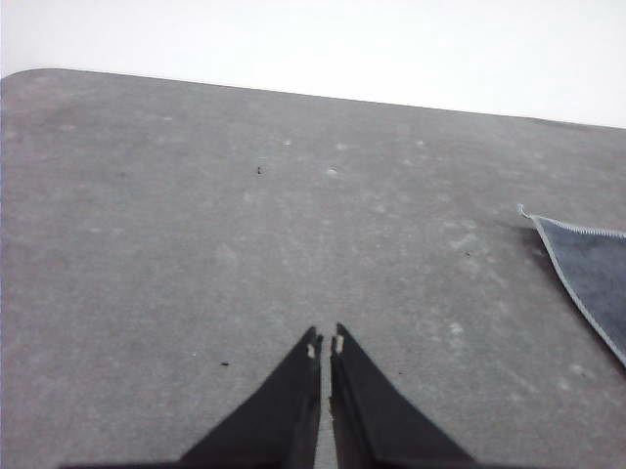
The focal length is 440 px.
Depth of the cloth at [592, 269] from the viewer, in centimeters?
38
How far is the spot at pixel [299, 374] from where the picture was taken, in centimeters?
10
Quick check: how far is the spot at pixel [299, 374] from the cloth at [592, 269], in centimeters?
37
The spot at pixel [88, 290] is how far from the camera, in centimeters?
29
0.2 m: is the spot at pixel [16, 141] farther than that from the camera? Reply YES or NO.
YES
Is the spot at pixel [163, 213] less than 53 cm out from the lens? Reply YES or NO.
YES
